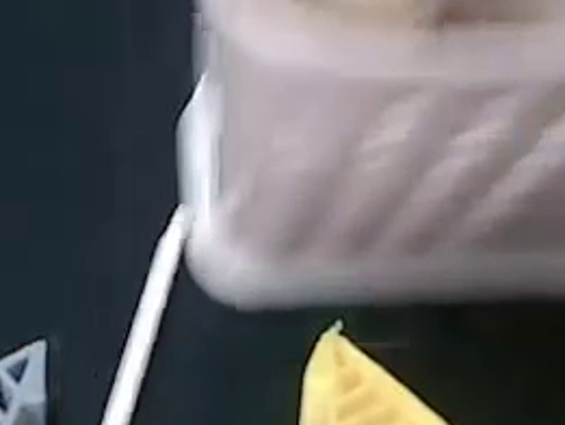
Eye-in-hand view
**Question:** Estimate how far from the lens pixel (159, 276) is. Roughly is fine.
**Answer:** The depth is 0.28 metres.

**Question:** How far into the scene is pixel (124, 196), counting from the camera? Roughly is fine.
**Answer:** Pixel (124, 196) sits about 0.29 metres away.

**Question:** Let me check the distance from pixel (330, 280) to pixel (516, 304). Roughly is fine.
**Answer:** Roughly 0.05 metres in a straight line.

